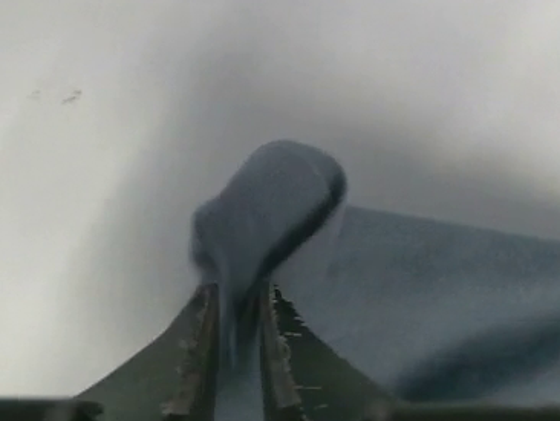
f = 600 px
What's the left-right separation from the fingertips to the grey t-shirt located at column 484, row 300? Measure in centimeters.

8.9cm to the right.

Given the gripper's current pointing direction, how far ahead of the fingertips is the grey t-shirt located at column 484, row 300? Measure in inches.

Roughly 1.4in.

